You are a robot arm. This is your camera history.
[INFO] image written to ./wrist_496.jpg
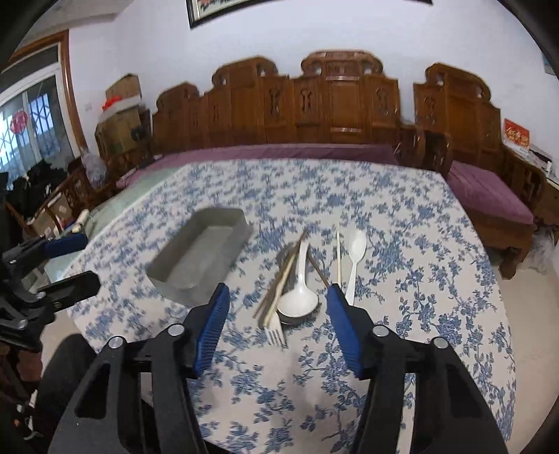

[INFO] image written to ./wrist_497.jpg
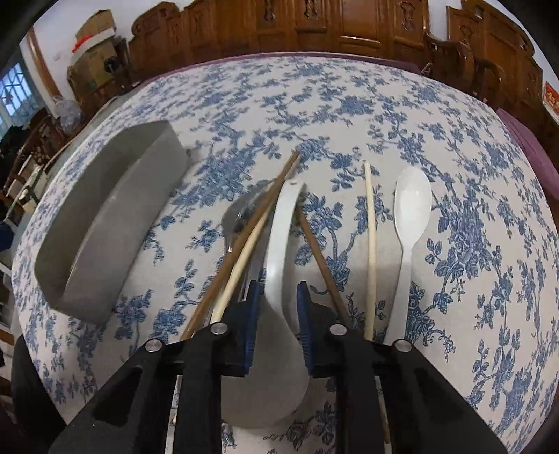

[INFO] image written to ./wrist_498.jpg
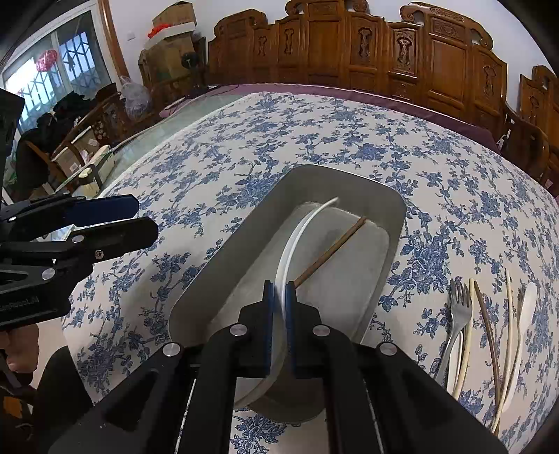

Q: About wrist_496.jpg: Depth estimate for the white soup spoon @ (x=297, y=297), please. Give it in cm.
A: 29.4 centimeters
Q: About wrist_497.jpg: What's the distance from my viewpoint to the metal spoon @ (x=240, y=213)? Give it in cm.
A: 15.9 centimeters
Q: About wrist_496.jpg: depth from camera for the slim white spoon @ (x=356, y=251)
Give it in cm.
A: 35.7 centimeters
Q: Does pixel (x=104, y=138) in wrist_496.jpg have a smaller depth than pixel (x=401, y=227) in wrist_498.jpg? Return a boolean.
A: false
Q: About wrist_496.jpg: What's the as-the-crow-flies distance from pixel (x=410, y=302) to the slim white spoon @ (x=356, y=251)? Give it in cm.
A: 13.0 centimeters
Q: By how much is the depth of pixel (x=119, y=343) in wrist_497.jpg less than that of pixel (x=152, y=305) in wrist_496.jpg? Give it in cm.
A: 20.0 centimeters
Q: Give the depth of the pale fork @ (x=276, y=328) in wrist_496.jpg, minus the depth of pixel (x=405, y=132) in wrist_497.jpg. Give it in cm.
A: 5.7 centimeters
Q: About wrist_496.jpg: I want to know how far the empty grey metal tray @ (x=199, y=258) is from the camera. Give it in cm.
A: 40.6 centimeters
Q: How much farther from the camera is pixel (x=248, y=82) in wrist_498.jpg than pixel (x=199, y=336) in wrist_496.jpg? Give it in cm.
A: 120.0 centimeters
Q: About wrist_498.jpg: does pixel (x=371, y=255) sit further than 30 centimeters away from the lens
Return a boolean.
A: false
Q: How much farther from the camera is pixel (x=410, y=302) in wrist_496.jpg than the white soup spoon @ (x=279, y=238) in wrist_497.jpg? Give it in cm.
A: 14.0 centimeters
